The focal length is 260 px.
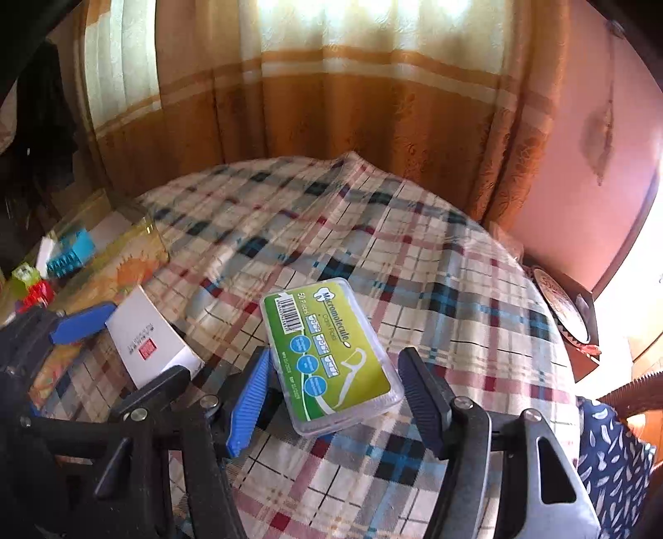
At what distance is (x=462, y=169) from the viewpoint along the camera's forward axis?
0.44m

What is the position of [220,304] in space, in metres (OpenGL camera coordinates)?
(-0.082, -0.013, -0.171)

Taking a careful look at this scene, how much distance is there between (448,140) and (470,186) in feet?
0.35

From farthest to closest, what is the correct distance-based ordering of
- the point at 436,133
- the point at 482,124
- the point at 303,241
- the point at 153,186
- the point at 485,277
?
the point at 153,186, the point at 436,133, the point at 482,124, the point at 303,241, the point at 485,277

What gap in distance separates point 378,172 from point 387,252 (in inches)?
5.72

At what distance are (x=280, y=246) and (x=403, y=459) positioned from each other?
0.18 meters

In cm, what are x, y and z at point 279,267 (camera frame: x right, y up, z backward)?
(-4.3, 1.4, -19.4)

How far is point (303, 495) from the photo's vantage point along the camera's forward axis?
0.300 feet

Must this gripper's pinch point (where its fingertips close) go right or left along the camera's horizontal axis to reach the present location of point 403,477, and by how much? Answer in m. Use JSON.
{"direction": "right", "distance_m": 0.033}

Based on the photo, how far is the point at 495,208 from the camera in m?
0.42

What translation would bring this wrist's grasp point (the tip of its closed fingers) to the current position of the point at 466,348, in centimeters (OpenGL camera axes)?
(8.1, -0.2, -1.1)

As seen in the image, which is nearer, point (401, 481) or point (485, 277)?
point (401, 481)

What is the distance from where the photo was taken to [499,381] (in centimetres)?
12.1

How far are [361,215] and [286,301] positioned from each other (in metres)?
0.13

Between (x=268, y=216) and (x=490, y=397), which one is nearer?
(x=490, y=397)

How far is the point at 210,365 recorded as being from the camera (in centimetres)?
13.9

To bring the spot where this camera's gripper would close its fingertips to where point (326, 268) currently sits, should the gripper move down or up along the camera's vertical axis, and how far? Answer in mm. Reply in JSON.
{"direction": "up", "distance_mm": 49}

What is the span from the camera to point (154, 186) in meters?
0.83

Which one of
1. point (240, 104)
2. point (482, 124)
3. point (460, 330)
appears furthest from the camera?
point (240, 104)

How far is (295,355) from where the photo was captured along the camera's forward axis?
112mm

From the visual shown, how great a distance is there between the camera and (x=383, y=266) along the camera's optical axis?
192 mm

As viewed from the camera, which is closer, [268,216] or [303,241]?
[303,241]

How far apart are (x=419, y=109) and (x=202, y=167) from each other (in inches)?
23.57

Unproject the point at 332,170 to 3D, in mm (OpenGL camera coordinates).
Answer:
(-2, 142, -290)

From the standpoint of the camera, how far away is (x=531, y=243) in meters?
0.56

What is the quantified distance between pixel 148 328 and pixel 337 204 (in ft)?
0.65

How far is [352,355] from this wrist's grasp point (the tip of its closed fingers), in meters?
0.02
